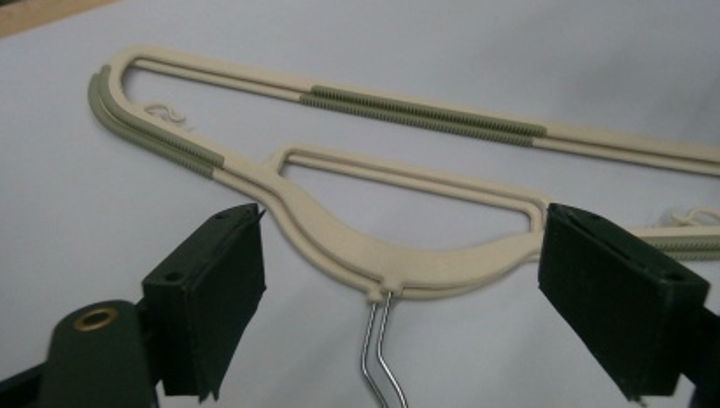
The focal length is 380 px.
Of the pair point (121,307) and point (710,168), the one farther out is point (710,168).
Of point (412,289) and point (370,23), the more distant from the viewpoint is point (370,23).
Point (484,123) lies at roughly 23.7 centimeters from the camera.
Between point (615,204) and point (128,69), the nearer to the camera turns out to be point (615,204).
A string stretched from point (370,23) to point (412,289) would measure 23.1 centimeters.
